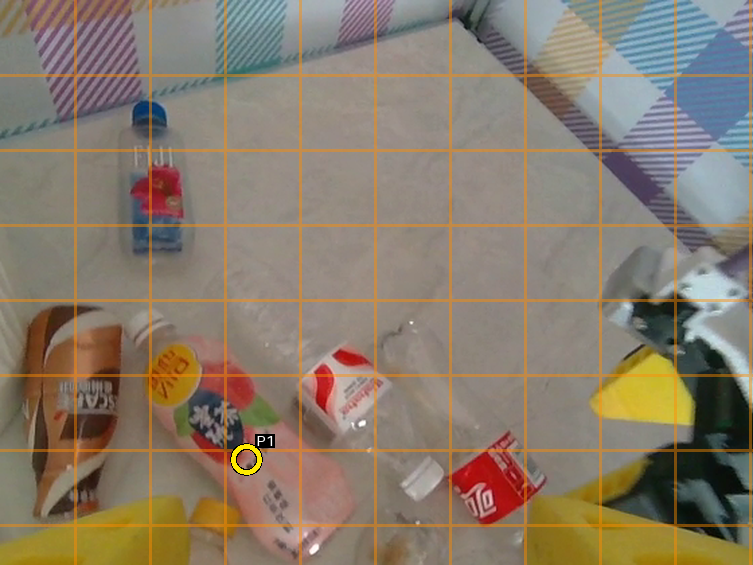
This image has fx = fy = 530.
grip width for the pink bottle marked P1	0.06 metres
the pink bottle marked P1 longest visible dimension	0.20 metres
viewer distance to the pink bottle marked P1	0.34 metres
